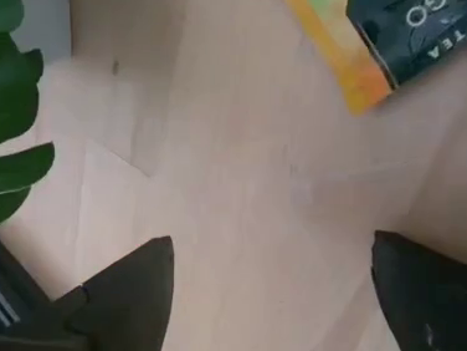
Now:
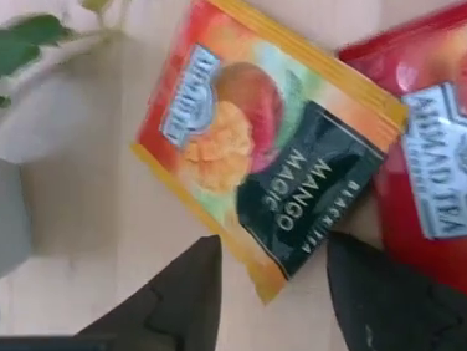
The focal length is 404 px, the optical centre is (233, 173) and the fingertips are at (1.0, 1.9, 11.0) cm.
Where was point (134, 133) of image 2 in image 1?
out of view
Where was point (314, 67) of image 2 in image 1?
out of view
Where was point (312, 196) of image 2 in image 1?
out of view
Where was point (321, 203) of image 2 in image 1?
out of view
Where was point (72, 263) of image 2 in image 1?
[115, 71]
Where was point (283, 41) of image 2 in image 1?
out of view
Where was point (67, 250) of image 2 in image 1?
[112, 56]
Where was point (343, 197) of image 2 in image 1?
out of view
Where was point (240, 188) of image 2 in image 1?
out of view
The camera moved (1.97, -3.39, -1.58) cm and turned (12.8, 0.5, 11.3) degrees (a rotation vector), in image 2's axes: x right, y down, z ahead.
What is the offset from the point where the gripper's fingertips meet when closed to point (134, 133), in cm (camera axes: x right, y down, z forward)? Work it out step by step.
Same point in image 1: out of view, so can't triangulate
Depth: about 14.4 cm
Right of the camera = (x - centre x) * depth / focal length = (134 - 233) * 14.4 / 404 = -3.5 cm
Down from the camera = (y - centre y) * depth / focal length = (133 - 173) * 14.4 / 404 = -1.4 cm
Offset = (right, down, depth) - fingertips = (-3.5, -1.4, 14.4) - (1.0, 1.9, 11.0) = (-4.5, -3.3, 3.4) cm
Would the fingertips close on that exact spot? no
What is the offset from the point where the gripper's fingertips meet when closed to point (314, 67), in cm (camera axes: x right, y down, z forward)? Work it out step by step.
Same point in image 1: out of view, so can't triangulate
Depth: about 9.7 cm
Right of the camera = (x - centre x) * depth / focal length = (314 - 233) * 9.7 / 404 = 1.9 cm
Down from the camera = (y - centre y) * depth / focal length = (67 - 173) * 9.7 / 404 = -2.5 cm
Offset = (right, down, depth) - fingertips = (1.9, -2.5, 9.7) - (1.0, 1.9, 11.0) = (0.9, -4.4, -1.3) cm
Would the fingertips close on that exact spot? no
